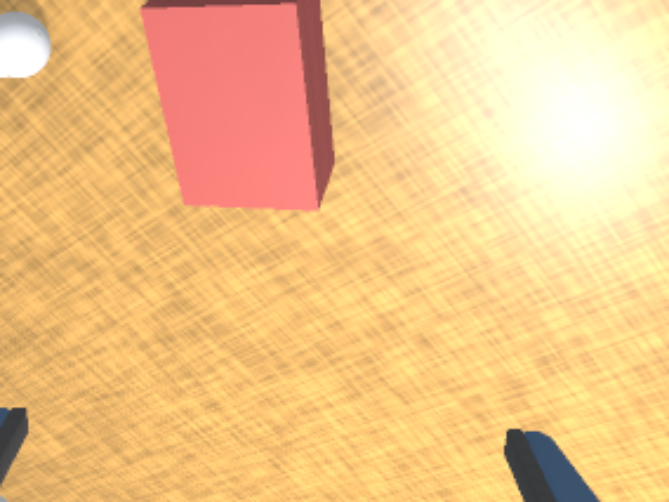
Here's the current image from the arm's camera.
**I need the actual distance from the block seen at (243, 88) to pixel (500, 36), not the on-screen one. Give it in inches. Round it. Answer in a sentence.**
The vector from the block seen at (243, 88) to pixel (500, 36) has a length of 4 inches.

**Tell me which of the block seen at (243, 88) and pixel (385, 394) is more distant from the lens. Answer in a sentence.**
From the camera's viewpoint, the farther of the block seen at (243, 88) and pixel (385, 394) is pixel (385, 394).

**Measure how far the bulb seen at (3, 53) and pixel (420, 375) are from each other. Give it in inches. Round it. Answer in a sentence.**
The segment joining the bulb seen at (3, 53) and pixel (420, 375) has a length of 10 inches.

**Tell me the distance between the camera and the bulb seen at (3, 53). Give it in inches. Round it. Answer in a sentence.**
The photo places the bulb seen at (3, 53) at a depth of 12 inches.

